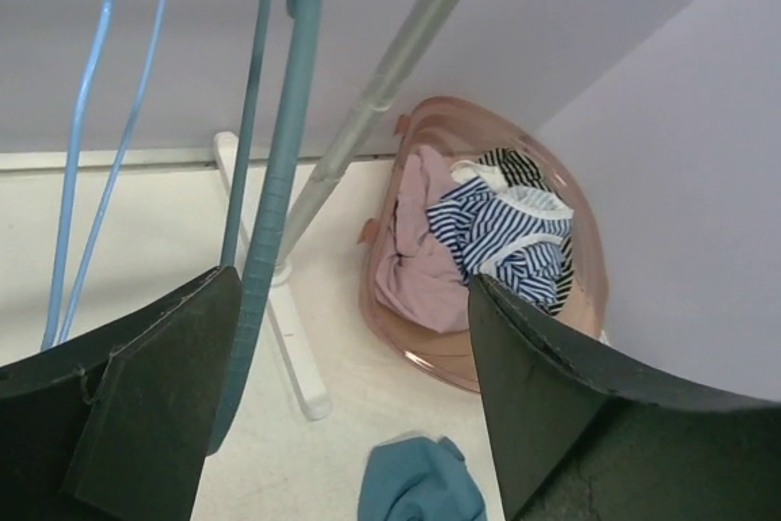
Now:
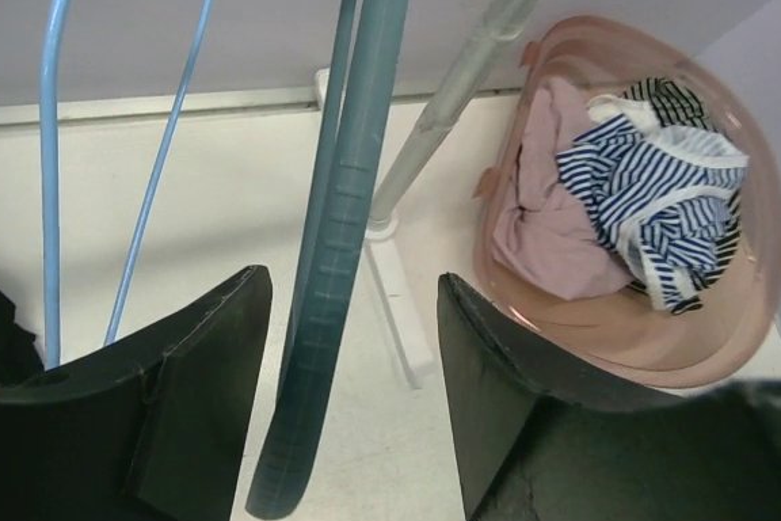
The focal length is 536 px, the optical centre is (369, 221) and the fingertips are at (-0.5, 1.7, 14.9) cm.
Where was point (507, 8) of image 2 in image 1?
[381, 89]
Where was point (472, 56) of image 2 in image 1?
[356, 121]
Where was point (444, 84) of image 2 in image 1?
[333, 144]
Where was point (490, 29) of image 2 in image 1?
[368, 102]
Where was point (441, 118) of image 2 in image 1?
[331, 171]
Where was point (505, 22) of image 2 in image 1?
[379, 97]
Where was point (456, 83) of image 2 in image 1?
[343, 142]
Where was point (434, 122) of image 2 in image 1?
[325, 175]
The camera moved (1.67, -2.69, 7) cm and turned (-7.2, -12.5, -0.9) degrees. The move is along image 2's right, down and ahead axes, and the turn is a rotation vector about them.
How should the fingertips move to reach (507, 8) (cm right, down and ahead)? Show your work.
Match in image 1: (381, 89)
Lens distortion: small
With the camera's turn undone = (381, 89) rotated by (7.2, 12.5, 0.9) degrees = (506, 10)
Parallax in y = 10 - 8 = 2 px, too small to triangulate
Depth by eye ≈ 25.3 cm
Right of the camera = (x - centre x) × depth / focal length = (507 - 369) × 25.3 / 536 = 6.5 cm
Down from the camera = (y - centre y) × depth / focal length = (8 - 221) × 25.3 / 536 = -10.1 cm
Offset = (right, down, depth) - fingertips = (6.5, -10.1, 25.3) - (-0.5, 1.7, 14.9) = (7.0, -11.8, 10.4) cm
Between the fingers? no
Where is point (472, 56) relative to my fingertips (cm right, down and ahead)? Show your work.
Match in image 1: (356, 121)
Lens distortion: small
With the camera's turn undone = (356, 121) rotated by (7.2, 12.5, 0.9) degrees = (478, 47)
Parallax in y = 47 - 56 = -9 px, too small to triangulate
Depth by eye ≈ 28.9 cm
Right of the camera = (x - centre x) × depth / focal length = (472 - 369) × 28.9 / 536 = 5.6 cm
Down from the camera = (y - centre y) × depth / focal length = (56 - 221) × 28.9 / 536 = -8.9 cm
Offset = (right, down, depth) - fingertips = (5.6, -8.9, 28.9) - (-0.5, 1.7, 14.9) = (6.1, -10.6, 14.0) cm
Between the fingers? no
